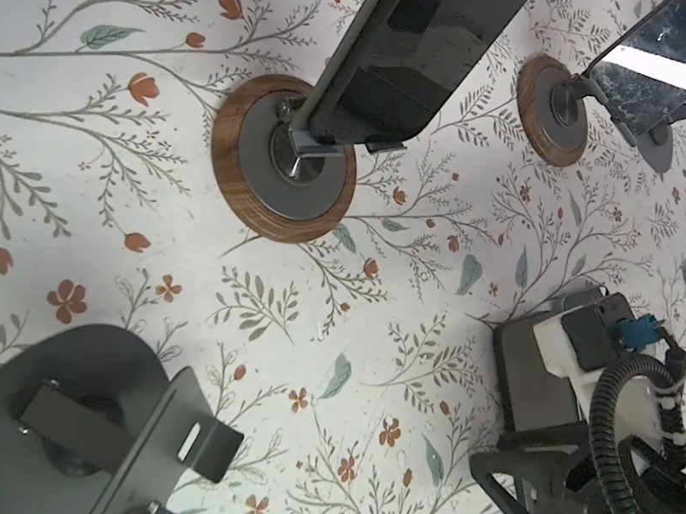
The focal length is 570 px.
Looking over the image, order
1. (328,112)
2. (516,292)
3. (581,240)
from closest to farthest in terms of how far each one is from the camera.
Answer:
(328,112) < (516,292) < (581,240)

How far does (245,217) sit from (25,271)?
0.346ft

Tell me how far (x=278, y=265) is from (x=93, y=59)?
0.136 meters

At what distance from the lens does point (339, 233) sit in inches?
13.79

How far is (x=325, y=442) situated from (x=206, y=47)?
0.713ft

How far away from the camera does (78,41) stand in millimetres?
275

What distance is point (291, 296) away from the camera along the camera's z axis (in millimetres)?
326

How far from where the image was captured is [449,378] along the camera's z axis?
15.28 inches

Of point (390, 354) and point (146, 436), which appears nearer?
point (146, 436)

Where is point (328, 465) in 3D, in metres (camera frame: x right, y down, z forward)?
(-0.008, 0.108, 0.329)

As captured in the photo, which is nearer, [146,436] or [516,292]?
[146,436]

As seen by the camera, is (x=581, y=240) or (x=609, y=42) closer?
(x=581, y=240)

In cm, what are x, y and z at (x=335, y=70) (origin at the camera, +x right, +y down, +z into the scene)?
(-0.3, -7.4, 23.5)

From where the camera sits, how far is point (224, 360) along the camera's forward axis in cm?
30.1

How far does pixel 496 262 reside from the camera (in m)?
0.431

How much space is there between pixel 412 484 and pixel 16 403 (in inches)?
8.83

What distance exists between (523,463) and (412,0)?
25.6 centimetres

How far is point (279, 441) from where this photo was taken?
31.4 cm

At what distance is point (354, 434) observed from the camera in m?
0.340

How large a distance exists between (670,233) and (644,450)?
0.381m

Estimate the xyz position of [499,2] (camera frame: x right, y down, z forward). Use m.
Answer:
(0.065, -0.100, 0.230)

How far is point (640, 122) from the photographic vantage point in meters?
0.437

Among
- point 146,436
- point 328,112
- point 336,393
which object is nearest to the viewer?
point 146,436
